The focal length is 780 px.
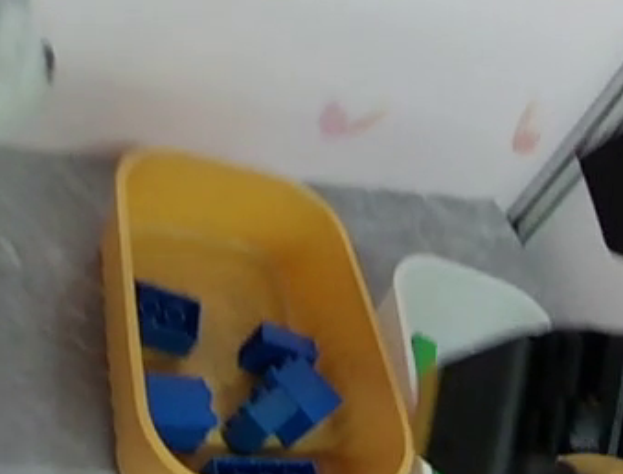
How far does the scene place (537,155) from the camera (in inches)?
31.20

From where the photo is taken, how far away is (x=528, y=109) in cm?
72.3

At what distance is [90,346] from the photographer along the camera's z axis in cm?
43.6

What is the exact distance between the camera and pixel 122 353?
1.263ft

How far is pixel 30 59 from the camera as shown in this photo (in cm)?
30.4

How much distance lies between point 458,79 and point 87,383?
403mm

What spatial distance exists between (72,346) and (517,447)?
10.76 inches

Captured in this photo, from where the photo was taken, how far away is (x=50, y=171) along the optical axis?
0.513m

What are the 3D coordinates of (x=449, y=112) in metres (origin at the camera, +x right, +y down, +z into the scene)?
(0.124, -0.107, 0.676)

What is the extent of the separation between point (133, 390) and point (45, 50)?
0.162 metres

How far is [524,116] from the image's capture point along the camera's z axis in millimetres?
729

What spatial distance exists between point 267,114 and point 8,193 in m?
0.209

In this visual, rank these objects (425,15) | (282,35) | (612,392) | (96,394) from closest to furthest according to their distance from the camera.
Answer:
(612,392) → (96,394) → (282,35) → (425,15)

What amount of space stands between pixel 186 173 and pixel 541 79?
0.372 metres

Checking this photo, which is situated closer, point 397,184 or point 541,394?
point 541,394

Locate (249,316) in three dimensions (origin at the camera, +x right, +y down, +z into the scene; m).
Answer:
(-0.041, 0.053, 0.513)

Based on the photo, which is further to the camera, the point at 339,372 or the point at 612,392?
the point at 339,372

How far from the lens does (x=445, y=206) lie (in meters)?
0.759

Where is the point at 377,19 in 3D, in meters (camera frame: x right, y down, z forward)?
(0.051, -0.159, 0.557)

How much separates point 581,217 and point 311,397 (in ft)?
1.530

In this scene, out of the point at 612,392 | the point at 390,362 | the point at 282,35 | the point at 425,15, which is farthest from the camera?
the point at 425,15

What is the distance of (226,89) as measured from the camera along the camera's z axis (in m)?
0.551

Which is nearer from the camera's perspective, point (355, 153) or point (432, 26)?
point (432, 26)
